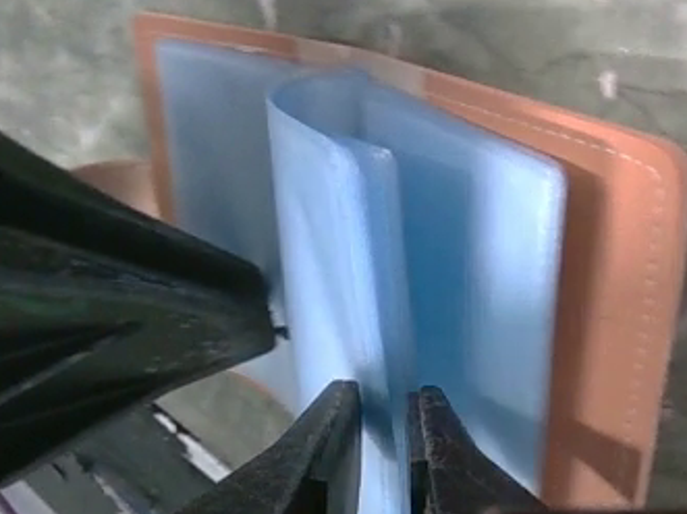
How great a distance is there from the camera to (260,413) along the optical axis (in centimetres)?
25.1

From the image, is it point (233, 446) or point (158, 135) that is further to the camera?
point (233, 446)

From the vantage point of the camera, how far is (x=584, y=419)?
0.147 meters

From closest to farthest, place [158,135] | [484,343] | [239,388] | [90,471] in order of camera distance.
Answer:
[484,343]
[158,135]
[239,388]
[90,471]

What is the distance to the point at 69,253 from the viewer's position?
170 mm

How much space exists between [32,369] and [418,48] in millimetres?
105

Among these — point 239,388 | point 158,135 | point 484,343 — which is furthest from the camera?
point 239,388

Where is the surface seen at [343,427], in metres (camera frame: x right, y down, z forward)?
(0.000, 0.027, 0.127)

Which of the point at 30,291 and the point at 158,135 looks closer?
the point at 30,291

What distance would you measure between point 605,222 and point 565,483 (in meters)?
0.055

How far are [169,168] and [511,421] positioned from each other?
0.404ft

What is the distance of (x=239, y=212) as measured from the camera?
207 mm

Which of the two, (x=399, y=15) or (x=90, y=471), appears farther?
(x=90, y=471)

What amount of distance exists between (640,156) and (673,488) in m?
0.069

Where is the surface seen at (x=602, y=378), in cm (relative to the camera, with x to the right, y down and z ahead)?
(4.7, 2.2, 14.2)

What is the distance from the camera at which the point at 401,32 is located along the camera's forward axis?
0.534ft

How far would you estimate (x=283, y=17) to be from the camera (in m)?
0.186

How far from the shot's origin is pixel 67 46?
10.09 inches

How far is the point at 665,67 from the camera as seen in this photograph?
12.7 cm

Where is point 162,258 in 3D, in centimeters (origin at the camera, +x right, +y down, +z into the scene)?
(-4.2, 0.0, 19.7)

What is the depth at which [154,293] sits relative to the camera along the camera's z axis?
0.593 feet

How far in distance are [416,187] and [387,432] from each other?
0.151 feet
